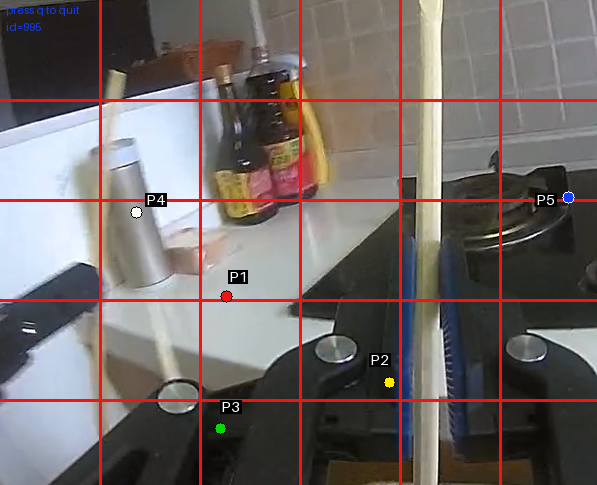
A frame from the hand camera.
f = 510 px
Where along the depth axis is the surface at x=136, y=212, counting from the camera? Approximately 660 millimeters.
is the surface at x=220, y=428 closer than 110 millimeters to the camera Yes.
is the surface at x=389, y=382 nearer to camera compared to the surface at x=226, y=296 Yes.
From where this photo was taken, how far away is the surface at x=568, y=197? Approximately 548 millimeters.
